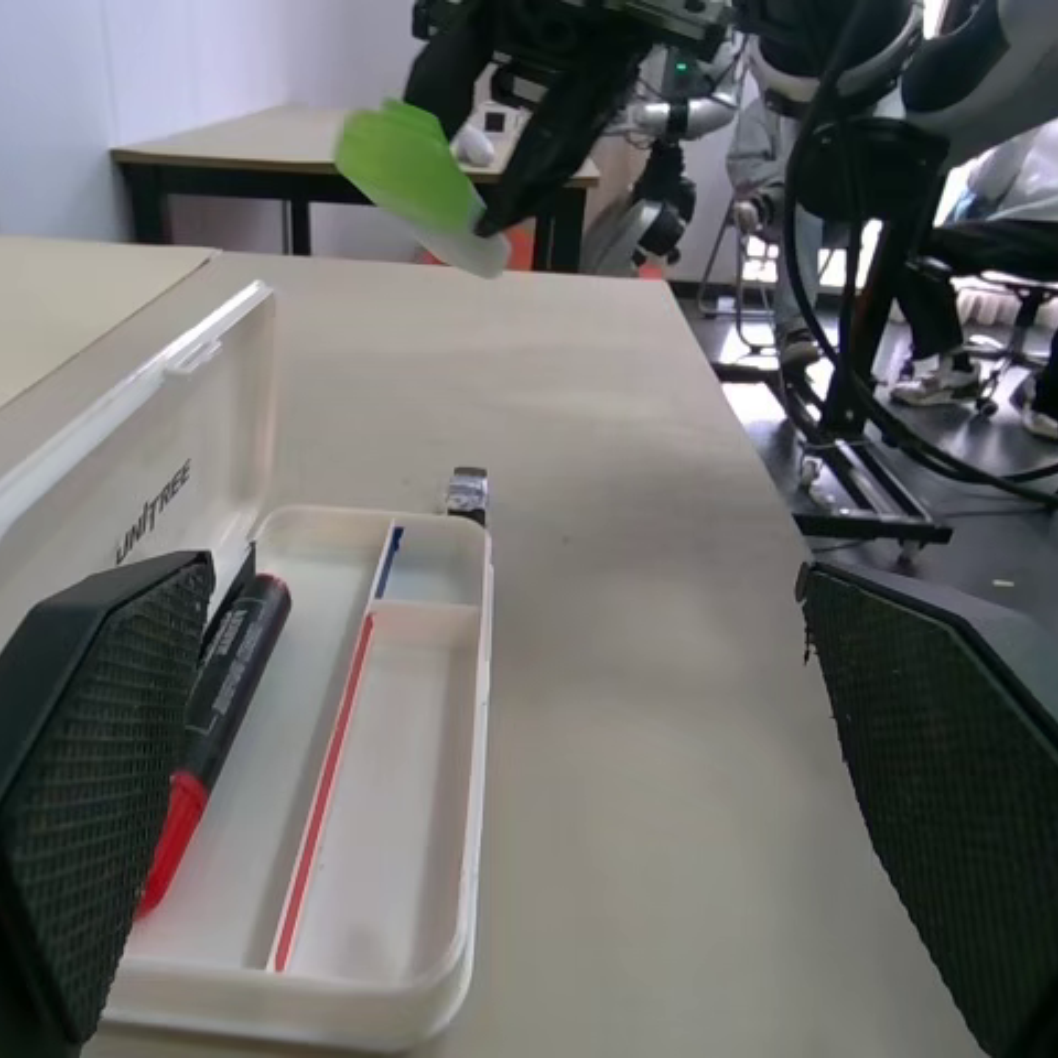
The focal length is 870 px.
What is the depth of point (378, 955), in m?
0.211
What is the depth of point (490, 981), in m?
0.207
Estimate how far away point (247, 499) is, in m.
0.331
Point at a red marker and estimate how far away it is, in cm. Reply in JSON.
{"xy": [245, 638], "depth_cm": 28.7}
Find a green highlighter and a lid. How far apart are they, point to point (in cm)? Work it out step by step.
Green highlighter: at (393, 153), depth ~ 27.2 cm
Lid: at (164, 468), depth ~ 24.5 cm
Difference in the image plane ~ 11.9 cm
Depth difference = 27.2 - 24.5 = 2.7 cm
Distance = sqrt(difference in the image plane**2 + depth difference**2) = sqrt(11.9**2 + 2.7**2) = 12.2 cm
